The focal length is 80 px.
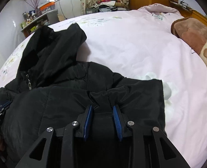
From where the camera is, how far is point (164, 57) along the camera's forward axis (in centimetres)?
18.8

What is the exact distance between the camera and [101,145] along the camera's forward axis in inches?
3.01

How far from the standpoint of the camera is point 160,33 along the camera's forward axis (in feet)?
0.958

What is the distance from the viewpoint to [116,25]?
33.9cm

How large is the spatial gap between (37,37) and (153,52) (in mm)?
382

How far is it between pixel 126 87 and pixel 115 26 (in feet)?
1.117

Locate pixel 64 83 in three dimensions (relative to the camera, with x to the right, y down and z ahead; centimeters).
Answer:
(-7.1, -0.1, 14.4)

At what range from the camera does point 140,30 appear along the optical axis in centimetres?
29.1

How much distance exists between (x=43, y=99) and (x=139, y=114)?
0.155m

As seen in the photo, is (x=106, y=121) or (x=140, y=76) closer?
(x=106, y=121)

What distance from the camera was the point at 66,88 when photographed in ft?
0.431

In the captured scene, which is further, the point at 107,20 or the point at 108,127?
the point at 107,20

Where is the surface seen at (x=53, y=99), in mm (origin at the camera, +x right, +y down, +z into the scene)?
(-82, 25, 121)

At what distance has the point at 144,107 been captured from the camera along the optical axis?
102 millimetres

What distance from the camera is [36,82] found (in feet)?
0.469

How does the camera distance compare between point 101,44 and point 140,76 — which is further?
point 101,44

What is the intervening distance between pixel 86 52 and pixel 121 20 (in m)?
0.378
